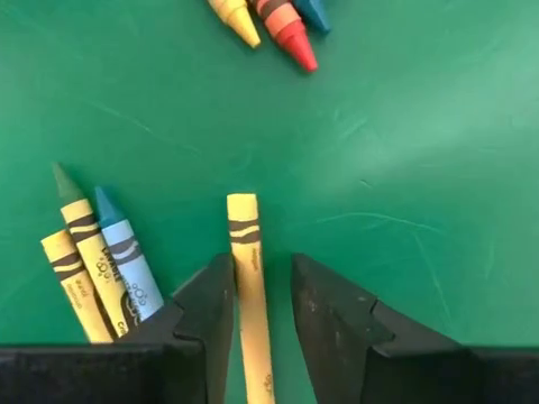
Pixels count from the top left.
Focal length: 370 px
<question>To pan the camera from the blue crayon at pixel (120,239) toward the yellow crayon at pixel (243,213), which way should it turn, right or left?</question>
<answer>right</answer>
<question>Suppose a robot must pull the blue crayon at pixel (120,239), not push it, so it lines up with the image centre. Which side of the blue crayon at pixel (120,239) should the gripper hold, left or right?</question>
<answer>right</answer>
